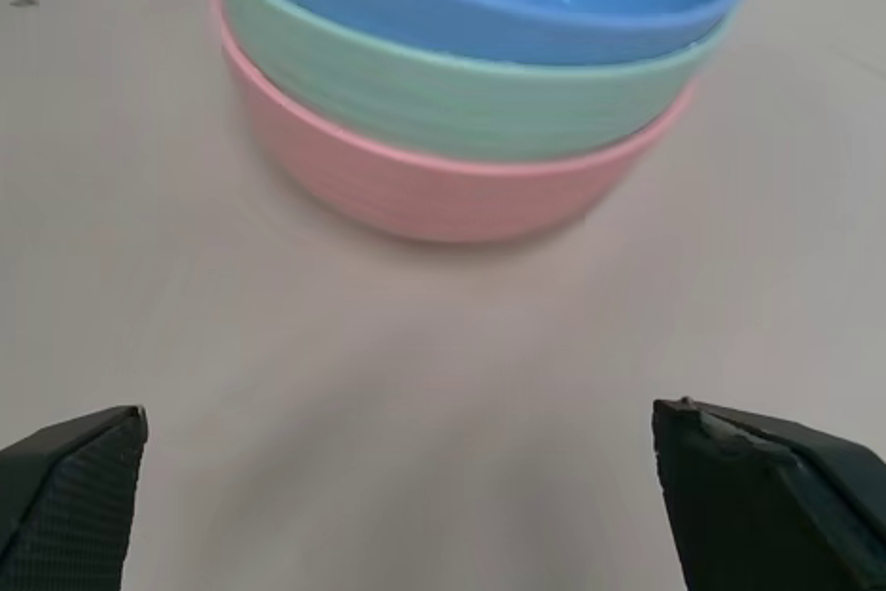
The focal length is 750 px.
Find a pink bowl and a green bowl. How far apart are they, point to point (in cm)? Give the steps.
Pink bowl: at (407, 194), depth: about 19.7 cm
Green bowl: at (404, 95), depth: about 17.3 cm
Offset in the image plane: about 1.8 cm
Depth offset = 19.7 - 17.3 = 2.4 cm
Straight-line distance = sqrt(offset in the image plane^2 + depth offset^2) = sqrt(1.8^2 + 2.4^2) = 3.0 cm
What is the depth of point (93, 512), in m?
0.08
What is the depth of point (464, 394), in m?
0.21
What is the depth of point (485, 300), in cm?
23.2
